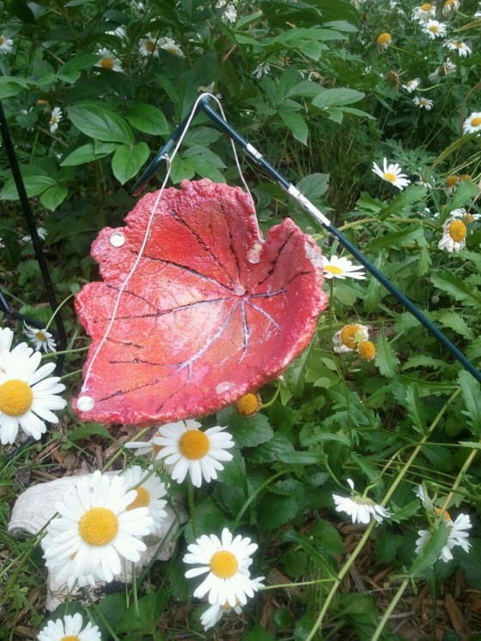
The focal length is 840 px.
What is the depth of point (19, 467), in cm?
83.7
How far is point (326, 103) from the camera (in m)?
0.832
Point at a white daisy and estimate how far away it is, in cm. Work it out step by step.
Location: (96, 528)
Edge pixels: (57, 575), (130, 490)
Span in pixels = √((130 − 57)² + (575 − 490)²) = 112 px
Physical span ≈ 7.1 cm
Distance from the camera = focal length × physical span ÷ span in pixels = 840 × 7.1 ÷ 112 = 53.2 cm
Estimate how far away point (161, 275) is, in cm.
60.6
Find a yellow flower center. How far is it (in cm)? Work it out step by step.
Location: (98, 527)
Edge pixels: (81, 536), (116, 516)
Span in pixels = √((116 − 81)² + (536 − 516)²) = 40 px
Physical span ≈ 2.5 cm
Distance from the camera = focal length × physical span ÷ span in pixels = 840 × 2.5 ÷ 40 = 52.5 cm
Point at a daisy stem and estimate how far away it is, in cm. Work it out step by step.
Location: (192, 508)
Edge pixels: (191, 483), (194, 537)
Span in pixels = √((194 − 191)² + (537 − 483)²) = 54 px
Physical span ≈ 3.8 cm
Distance from the camera = focal length × physical span ÷ span in pixels = 840 × 3.8 ÷ 54 = 59.1 cm
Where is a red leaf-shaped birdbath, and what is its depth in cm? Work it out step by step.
Location: (195, 307)
Edge pixels: (76, 412), (291, 221)
Span in pixels = √((291 − 76)² + (412 − 221)²) = 288 px
Physical span ≈ 19.9 cm
Distance from the camera = focal length × physical span ÷ span in pixels = 840 × 19.9 ÷ 288 = 58.0 cm
